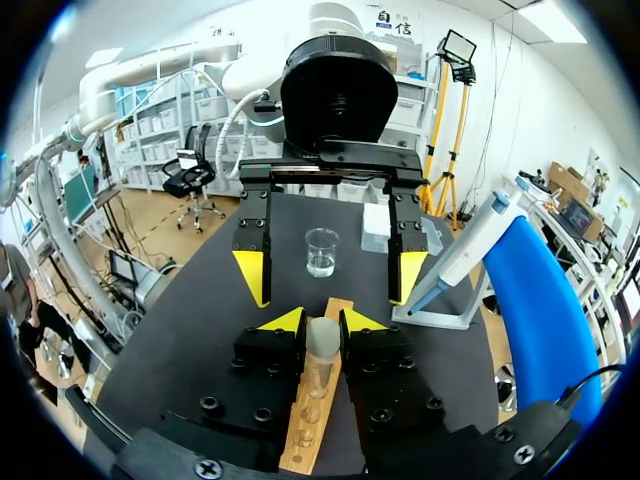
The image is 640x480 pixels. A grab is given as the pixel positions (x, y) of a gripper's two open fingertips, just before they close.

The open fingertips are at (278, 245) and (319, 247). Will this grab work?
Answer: No

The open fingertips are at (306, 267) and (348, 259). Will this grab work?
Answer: No

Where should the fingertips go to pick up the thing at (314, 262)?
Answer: [[300, 249], [342, 251]]

